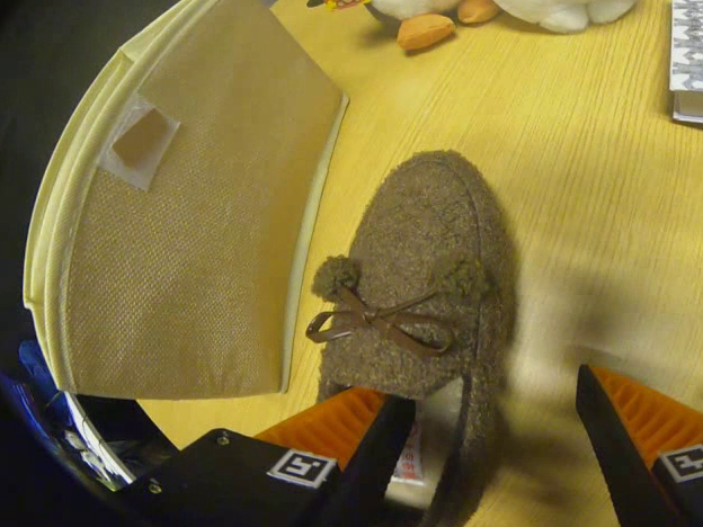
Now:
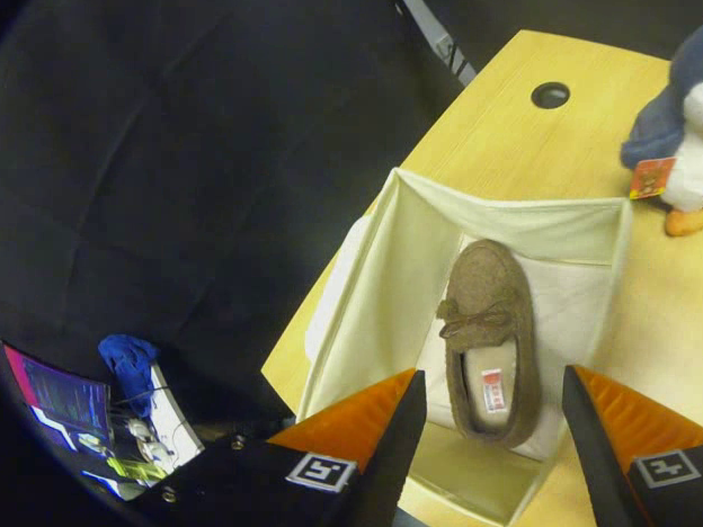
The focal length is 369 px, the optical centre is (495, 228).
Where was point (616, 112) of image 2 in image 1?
out of view
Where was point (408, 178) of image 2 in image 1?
[131, 52]
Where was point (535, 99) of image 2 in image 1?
[310, 4]
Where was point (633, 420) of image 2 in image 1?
on the gripper
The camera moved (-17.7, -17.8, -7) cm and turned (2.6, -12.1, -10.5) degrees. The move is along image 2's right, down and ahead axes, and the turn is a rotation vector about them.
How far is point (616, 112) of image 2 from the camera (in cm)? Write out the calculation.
Match in image 1: out of view, so can't triangulate
Depth by eye ≈ 48.2 cm
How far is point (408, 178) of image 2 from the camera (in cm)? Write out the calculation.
Match in image 1: (131, 52)
Lens distortion: too large to triangulate
Depth by eye ≈ 29.6 cm
